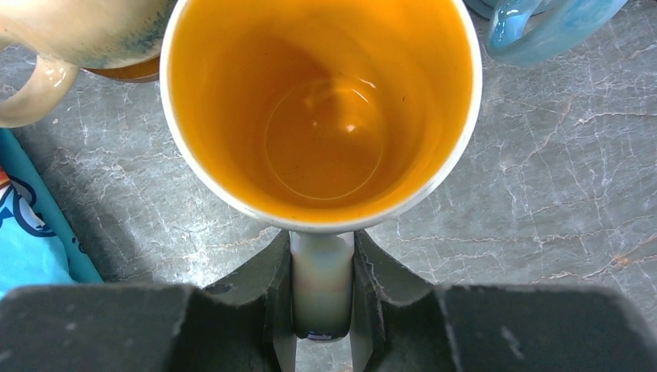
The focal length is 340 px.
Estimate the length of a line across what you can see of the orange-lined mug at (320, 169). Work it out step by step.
Physical size: about 6.8 cm
Edge pixels: (193, 169), (451, 169)
Size in the image = 451 - 193 = 258 px
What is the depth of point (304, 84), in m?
0.152
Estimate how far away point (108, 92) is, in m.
0.209
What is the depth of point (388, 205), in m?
0.089
